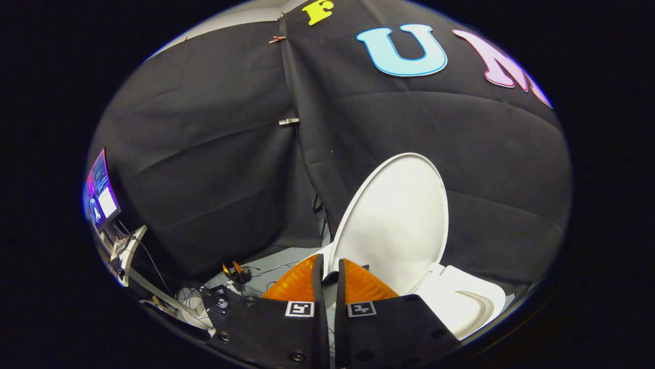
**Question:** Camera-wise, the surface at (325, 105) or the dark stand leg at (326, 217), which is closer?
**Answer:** the surface at (325, 105)

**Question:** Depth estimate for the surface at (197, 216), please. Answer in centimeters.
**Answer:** approx. 64.6 centimeters

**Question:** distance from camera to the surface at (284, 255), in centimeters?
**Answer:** approx. 101.6 centimeters

